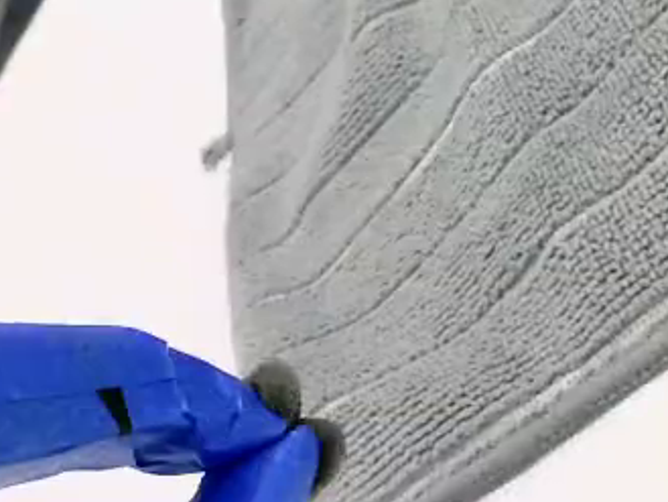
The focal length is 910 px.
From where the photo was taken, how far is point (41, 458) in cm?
8.6

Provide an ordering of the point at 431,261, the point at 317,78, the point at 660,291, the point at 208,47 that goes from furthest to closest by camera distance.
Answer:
the point at 208,47
the point at 317,78
the point at 431,261
the point at 660,291

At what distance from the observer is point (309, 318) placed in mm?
221

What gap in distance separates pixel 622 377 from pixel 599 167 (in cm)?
4.0

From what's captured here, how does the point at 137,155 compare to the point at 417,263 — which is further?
the point at 137,155

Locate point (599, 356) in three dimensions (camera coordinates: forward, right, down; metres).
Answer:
(0.146, 0.043, 0.017)

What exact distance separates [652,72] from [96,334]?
0.108 meters

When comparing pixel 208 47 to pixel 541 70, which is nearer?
pixel 541 70

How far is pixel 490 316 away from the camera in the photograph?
6.68 inches

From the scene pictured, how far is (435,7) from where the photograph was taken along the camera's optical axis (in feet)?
0.745

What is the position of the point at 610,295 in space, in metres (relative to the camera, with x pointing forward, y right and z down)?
(0.149, 0.045, 0.007)

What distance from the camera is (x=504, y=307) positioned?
16.7cm

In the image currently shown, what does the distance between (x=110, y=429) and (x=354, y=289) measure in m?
0.117

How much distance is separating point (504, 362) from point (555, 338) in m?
0.012

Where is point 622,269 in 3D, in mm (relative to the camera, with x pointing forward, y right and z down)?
(149, 47, 3)

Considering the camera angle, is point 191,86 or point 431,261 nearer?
point 431,261

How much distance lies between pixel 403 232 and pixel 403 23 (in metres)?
0.064

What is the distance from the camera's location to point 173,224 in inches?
13.18

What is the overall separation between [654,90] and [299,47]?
0.498 ft

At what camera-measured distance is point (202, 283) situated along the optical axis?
0.293m

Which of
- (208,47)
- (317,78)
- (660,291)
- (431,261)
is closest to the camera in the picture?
(660,291)

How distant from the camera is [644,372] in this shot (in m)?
0.138

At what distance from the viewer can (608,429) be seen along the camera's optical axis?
5.49 inches
